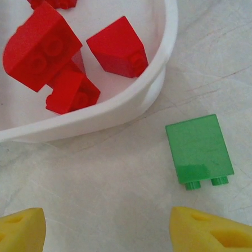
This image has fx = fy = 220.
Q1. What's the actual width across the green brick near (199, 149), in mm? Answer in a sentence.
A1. The real-world width of the green brick near (199, 149) is close to 31 mm.

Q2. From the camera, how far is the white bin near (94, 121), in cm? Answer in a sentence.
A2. In camera coordinates, the white bin near (94, 121) has a depth of 12.0 cm.

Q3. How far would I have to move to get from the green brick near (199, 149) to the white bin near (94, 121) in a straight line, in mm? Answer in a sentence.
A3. The distance separating the green brick near (199, 149) and the white bin near (94, 121) is roughly 68 mm.

